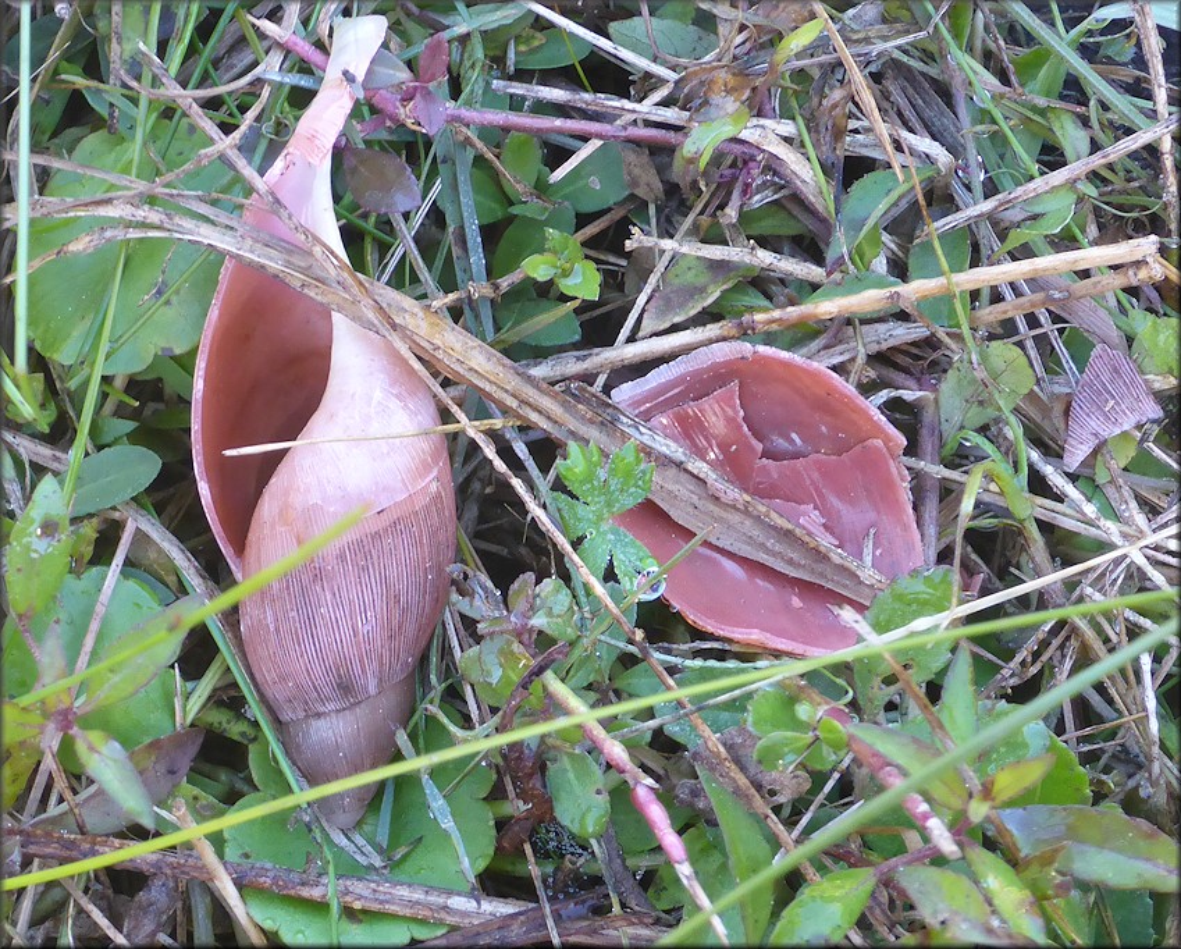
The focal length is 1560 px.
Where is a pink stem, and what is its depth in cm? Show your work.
Position in the image: (527, 121)
Edge pixels: (281, 42), (778, 163)
Apparent size = sqrt((778 - 281)^2 + (163 - 42)^2) = 512 px
True size: about 4.2 cm
Distance from the camera = focal length * true size / apparent size = 1560 * 4.2 / 512 = 12.8 cm
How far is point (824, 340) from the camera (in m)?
0.127
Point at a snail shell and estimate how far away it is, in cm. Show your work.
Position in the image: (305, 490)
Edge pixels: (338, 28), (349, 824)
Apparent size = sqrt((349 - 338)^2 + (824 - 28)^2) = 796 px
True size: about 5.9 cm
Distance from the camera = focal length * true size / apparent size = 1560 * 5.9 / 796 = 11.6 cm
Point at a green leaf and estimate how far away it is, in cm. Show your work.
Position in the image: (404, 834)
Edge pixels: (248, 900), (490, 811)
Apparent size = sqrt((490 - 248)^2 + (900 - 811)^2) = 258 px
True size: about 1.9 cm
Distance from the camera = focal length * true size / apparent size = 1560 * 1.9 / 258 = 11.5 cm
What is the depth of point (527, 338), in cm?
12.7
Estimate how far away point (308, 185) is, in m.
0.118
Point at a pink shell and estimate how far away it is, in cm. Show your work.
Position in the image: (785, 471)
Edge pixels: (726, 343), (829, 651)
Apparent size = sqrt((829 - 726)^2 + (651 - 343)^2) = 325 px
True size: about 2.6 cm
Distance from the camera = focal length * true size / apparent size = 1560 * 2.6 / 325 = 12.5 cm
